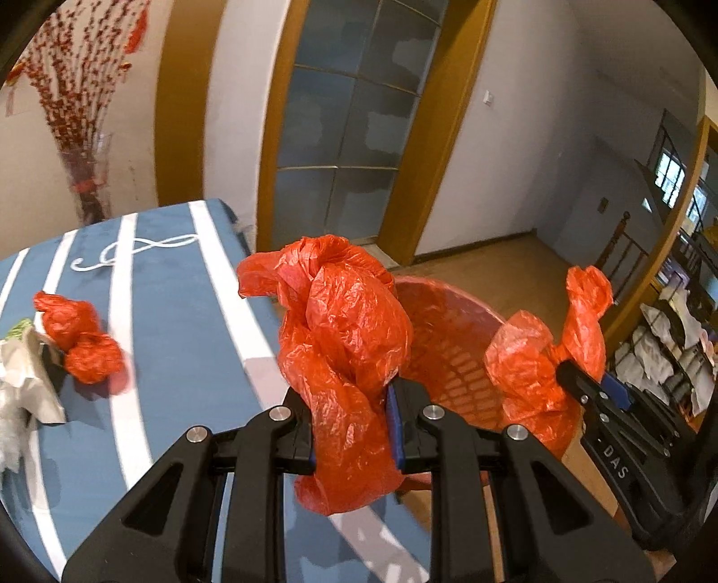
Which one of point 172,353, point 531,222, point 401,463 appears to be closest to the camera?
point 401,463

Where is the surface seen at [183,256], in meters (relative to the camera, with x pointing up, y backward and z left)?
(0.045, -0.299, 0.222)

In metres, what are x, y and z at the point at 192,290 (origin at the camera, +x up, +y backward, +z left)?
(0.001, -0.262, 0.180)

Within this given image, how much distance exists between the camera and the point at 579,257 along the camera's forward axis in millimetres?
3197

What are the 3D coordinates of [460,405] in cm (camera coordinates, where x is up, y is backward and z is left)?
(-19.0, -41.2, -17.0)

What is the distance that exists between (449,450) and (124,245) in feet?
1.421

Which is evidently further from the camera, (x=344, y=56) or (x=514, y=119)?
(x=514, y=119)

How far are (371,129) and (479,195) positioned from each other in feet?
3.271

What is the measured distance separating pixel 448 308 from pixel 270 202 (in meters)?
0.783

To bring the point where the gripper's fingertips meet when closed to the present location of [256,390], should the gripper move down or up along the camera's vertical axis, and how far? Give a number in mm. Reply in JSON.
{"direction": "down", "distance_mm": 44}

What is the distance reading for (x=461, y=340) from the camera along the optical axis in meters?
0.404

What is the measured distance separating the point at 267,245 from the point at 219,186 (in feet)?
1.068

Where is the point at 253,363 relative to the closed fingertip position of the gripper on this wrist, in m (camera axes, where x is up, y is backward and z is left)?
(-0.027, -0.089, 0.089)

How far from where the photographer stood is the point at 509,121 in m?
1.444

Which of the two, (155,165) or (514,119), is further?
(514,119)

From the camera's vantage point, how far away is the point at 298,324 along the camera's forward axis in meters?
0.109

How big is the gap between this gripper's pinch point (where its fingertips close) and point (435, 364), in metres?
0.351

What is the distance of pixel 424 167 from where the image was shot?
1.422 m

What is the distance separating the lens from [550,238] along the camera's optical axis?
3389mm

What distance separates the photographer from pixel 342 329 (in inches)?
3.92

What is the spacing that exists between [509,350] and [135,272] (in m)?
0.387

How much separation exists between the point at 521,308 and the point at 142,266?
6.940 feet

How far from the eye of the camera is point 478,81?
107.5cm

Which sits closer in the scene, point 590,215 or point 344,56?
point 344,56

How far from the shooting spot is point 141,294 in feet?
0.771

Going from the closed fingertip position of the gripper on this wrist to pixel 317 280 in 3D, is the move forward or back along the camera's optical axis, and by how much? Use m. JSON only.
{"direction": "back", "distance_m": 0.021}

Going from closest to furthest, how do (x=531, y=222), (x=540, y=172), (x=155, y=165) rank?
(x=155, y=165) → (x=540, y=172) → (x=531, y=222)
